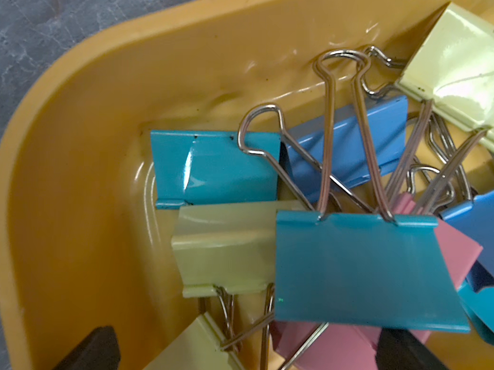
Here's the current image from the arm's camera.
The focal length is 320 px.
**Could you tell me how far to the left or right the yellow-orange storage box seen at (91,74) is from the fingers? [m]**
0.044 left

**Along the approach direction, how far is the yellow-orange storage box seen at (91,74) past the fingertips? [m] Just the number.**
0.028

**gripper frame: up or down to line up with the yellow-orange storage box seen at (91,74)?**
up

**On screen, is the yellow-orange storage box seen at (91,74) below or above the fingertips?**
above

